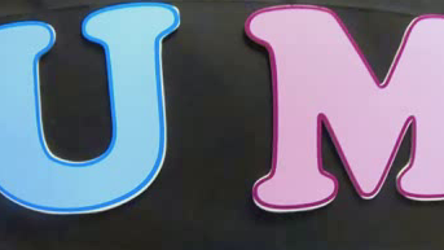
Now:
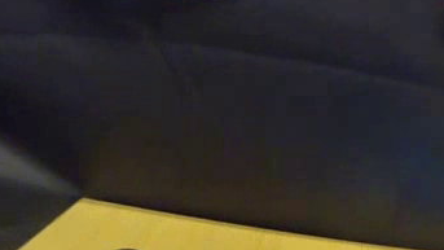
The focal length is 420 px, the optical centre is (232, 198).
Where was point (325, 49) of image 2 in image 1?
[172, 238]
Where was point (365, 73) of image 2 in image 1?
[203, 248]
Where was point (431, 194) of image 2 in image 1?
out of view
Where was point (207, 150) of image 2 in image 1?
out of view
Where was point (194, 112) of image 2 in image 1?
out of view
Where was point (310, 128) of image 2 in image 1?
out of view
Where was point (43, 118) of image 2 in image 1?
out of view
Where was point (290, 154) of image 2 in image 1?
out of view
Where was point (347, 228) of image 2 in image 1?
out of view
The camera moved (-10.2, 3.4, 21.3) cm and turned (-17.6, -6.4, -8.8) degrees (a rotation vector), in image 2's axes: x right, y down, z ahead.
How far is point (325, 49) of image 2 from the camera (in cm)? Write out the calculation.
Same point in image 1: (172, 238)
Lens distortion: too large to triangulate
Depth by eye: about 36.7 cm
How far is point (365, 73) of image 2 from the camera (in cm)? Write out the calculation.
Same point in image 1: (203, 248)
Lens distortion: too large to triangulate
Depth by eye: about 37.4 cm
